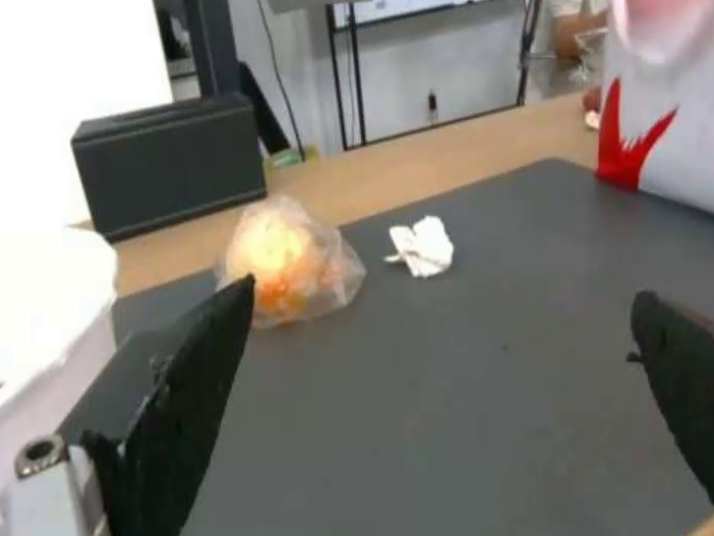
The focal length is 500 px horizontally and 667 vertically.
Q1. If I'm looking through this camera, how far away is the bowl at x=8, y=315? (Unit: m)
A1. 0.31 metres.

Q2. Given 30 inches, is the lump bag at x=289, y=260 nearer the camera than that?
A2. Yes.

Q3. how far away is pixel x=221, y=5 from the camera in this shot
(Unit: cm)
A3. 82 centimetres.

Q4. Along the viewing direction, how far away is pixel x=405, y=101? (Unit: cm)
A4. 338 centimetres.

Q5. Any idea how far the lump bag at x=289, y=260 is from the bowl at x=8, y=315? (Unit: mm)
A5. 171 millimetres.

